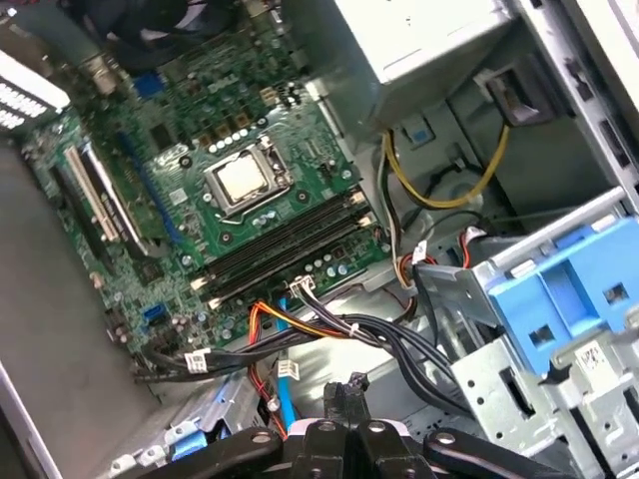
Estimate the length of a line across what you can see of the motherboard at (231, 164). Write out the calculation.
Real span ≈ 24.4 cm
Edges: (72, 241), (325, 120)
Apparent span = √((325 - 72)² + (241 - 120)²) = 280 px
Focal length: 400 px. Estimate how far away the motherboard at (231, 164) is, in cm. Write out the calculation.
Distance from the camera = focal length × real span / apparent span = 400 × 24.4 / 280 = 34.9 cm
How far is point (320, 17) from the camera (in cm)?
24.3
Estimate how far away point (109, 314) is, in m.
0.329
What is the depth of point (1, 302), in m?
0.240
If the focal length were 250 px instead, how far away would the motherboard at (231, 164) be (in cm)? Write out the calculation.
Distance from the camera = focal length × real span / apparent span = 250 × 24.4 / 280 = 21.8 cm
